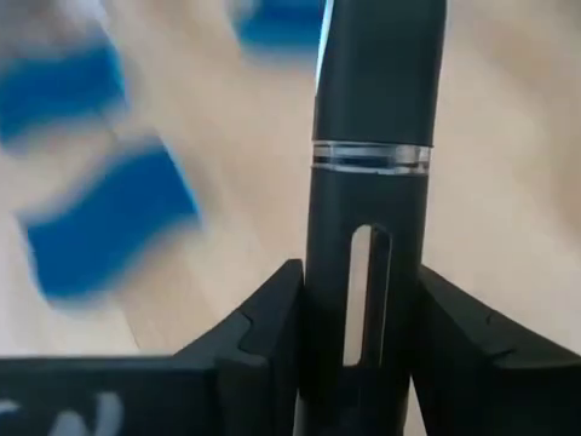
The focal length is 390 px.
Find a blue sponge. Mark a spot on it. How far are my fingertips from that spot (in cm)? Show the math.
Where the fingertips would meet: at (354, 281), depth ≈ 10.9 cm
Blue sponge: at (88, 242), depth ≈ 25.4 cm
Forward = object depth - fingertip depth = 25.4 - 10.9 = 14.5 cm
Right of the fingertips ≈ -15.9 cm
Down from the fingertips ≈ 0.0 cm
Straight-line distance = √(forward² + right² + down²) = √(14.5² + (-15.9)² + 0.0²) = 21.5 cm
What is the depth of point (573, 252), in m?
0.209
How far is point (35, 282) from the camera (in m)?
0.250
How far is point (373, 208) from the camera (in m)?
0.074
